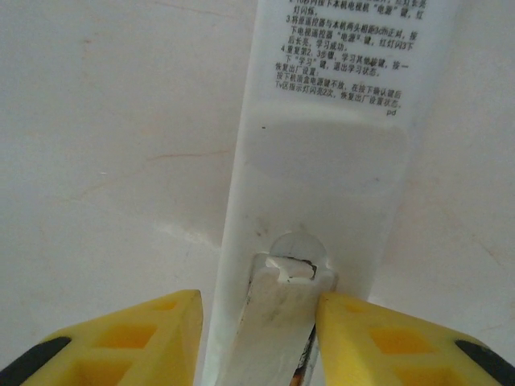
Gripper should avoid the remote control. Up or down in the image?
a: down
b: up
a
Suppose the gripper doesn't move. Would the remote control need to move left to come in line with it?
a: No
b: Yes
b
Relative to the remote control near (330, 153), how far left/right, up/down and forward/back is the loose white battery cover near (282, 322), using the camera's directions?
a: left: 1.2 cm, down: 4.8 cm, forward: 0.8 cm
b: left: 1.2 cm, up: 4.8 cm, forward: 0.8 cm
a
